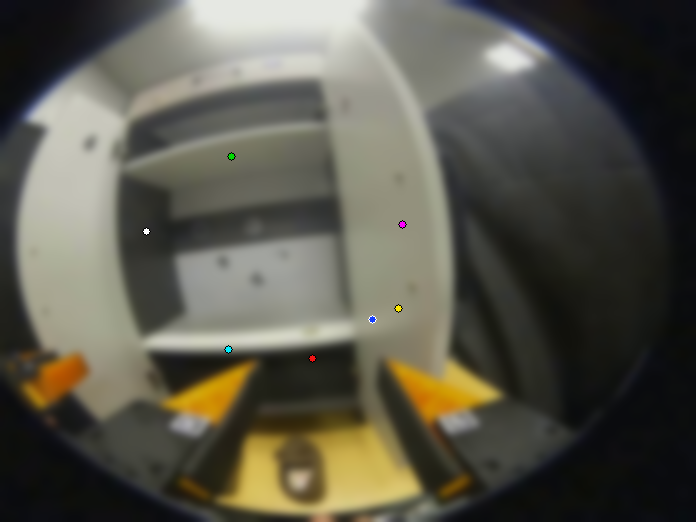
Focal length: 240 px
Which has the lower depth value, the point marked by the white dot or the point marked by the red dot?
the point marked by the white dot
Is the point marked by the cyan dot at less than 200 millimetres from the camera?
no
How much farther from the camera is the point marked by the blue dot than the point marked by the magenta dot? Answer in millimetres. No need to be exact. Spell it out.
one hundred eleven millimetres
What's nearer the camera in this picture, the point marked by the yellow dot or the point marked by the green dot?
the point marked by the yellow dot
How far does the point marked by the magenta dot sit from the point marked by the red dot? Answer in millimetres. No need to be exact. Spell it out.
five hundred fifty-nine millimetres
